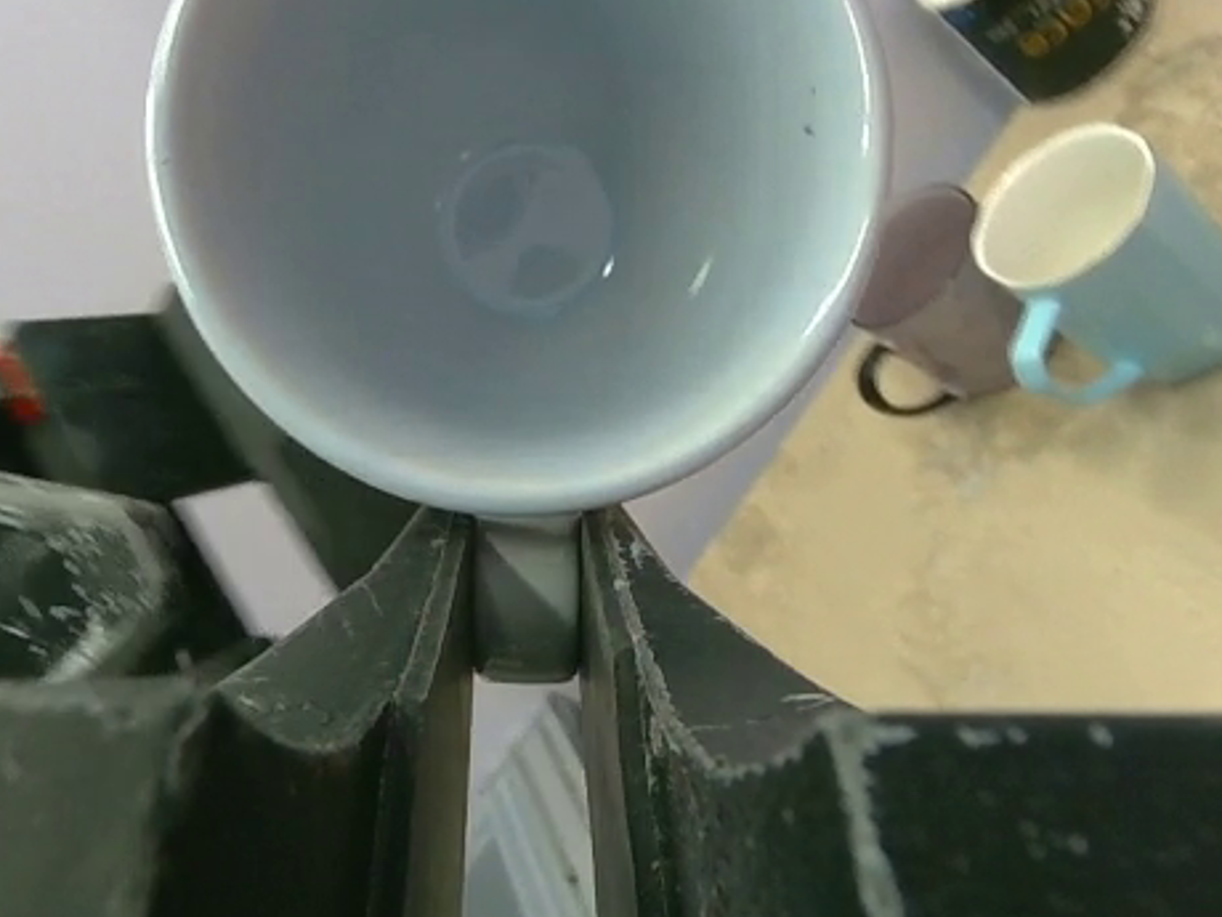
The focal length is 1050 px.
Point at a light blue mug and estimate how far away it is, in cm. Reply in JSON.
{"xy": [1093, 232], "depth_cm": 46.2}
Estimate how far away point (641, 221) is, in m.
0.16
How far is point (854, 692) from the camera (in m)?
0.56
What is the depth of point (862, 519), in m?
0.61
